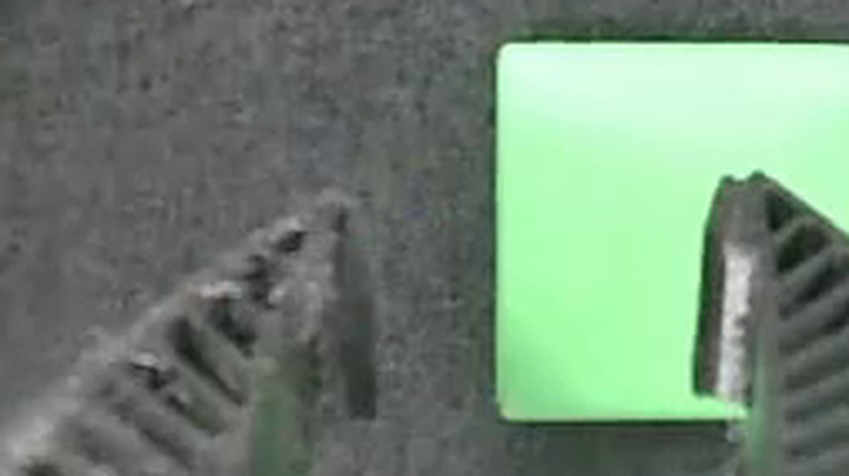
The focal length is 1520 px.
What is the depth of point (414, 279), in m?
0.150
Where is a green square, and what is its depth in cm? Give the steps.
Location: (659, 219)
Edges: (684, 41), (684, 420)
Size in the image = 420 − 41 = 379 px
Actual size ≈ 3.6 cm
Distance = focal length × actual size ÷ size in the image = 1520 × 3.6 ÷ 379 = 14.4 cm
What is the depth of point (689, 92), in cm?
14.5
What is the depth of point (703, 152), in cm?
14.4
